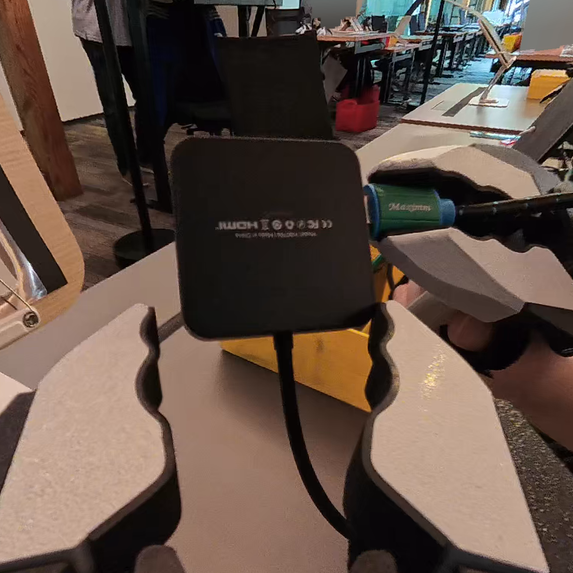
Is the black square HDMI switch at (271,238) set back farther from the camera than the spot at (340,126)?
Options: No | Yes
No
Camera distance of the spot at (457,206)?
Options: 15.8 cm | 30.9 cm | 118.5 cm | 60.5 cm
15.8 cm
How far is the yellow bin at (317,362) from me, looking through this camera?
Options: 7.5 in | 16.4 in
16.4 in
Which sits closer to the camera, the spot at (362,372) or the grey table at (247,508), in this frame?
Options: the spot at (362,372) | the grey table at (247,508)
the grey table at (247,508)
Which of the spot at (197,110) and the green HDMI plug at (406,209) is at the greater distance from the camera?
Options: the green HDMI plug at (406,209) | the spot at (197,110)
the spot at (197,110)
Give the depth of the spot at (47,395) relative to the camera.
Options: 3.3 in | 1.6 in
3.3 in
